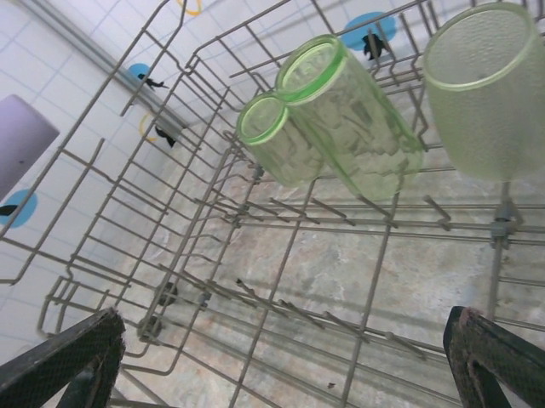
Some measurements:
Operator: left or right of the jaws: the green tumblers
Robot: right
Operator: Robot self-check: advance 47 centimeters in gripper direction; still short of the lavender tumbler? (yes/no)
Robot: No.
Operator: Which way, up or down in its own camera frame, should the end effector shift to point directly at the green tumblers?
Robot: up
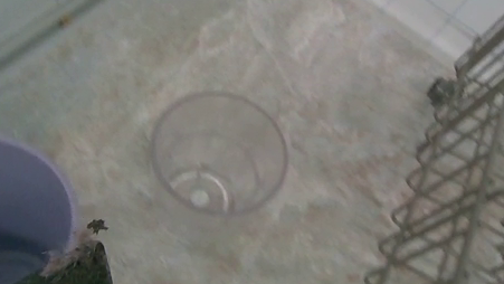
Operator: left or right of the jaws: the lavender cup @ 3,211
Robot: left
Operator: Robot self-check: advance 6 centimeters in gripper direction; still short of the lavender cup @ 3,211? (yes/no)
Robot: Yes.
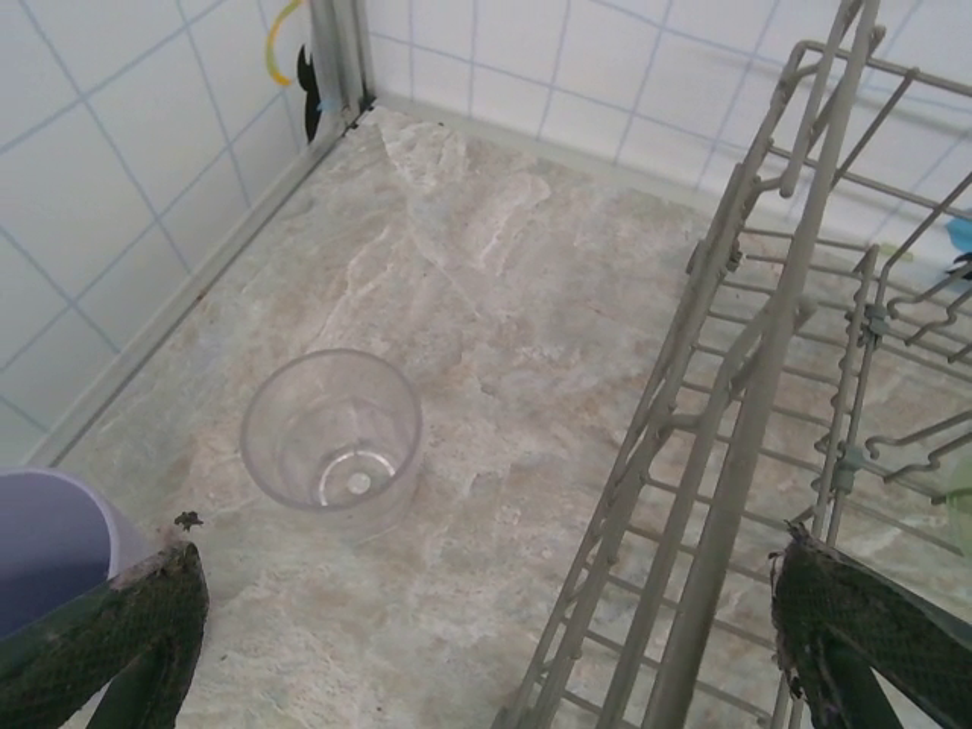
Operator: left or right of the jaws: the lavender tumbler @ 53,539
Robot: left
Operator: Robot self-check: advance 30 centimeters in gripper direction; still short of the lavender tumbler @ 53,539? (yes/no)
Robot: No.
